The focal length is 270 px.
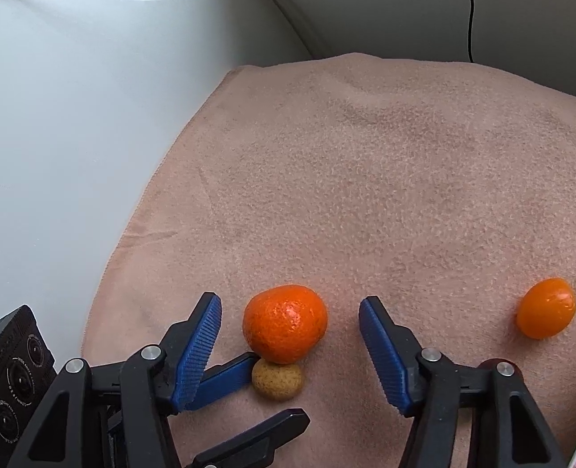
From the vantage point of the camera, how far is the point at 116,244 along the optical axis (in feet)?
0.871

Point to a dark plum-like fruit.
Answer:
(491, 363)

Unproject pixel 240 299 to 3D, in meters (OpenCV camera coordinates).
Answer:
(-0.029, 0.040, 0.164)

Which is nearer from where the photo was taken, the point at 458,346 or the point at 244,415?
the point at 458,346

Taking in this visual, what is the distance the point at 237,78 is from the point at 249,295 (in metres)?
0.248

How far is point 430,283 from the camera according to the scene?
0.365 ft

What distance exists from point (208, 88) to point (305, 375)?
31.3 cm

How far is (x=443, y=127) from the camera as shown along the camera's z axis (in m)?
0.131

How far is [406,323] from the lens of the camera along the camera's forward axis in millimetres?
111

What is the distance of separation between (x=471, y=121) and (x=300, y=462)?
20.8 centimetres

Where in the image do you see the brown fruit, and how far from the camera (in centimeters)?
(277, 379), 11.7 centimeters

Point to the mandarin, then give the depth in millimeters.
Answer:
(285, 323), 111 millimeters

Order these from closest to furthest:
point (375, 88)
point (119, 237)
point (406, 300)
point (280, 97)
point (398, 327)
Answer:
point (398, 327), point (406, 300), point (375, 88), point (280, 97), point (119, 237)

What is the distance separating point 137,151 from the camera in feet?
0.828

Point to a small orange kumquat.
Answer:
[546, 308]

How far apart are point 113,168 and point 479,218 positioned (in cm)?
30.8

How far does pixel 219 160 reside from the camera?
0.231m

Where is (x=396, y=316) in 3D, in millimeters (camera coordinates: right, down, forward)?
(50, 38, 115)

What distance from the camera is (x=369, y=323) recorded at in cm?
10.1

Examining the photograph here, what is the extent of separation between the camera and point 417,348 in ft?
0.255

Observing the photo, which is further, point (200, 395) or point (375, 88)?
point (375, 88)
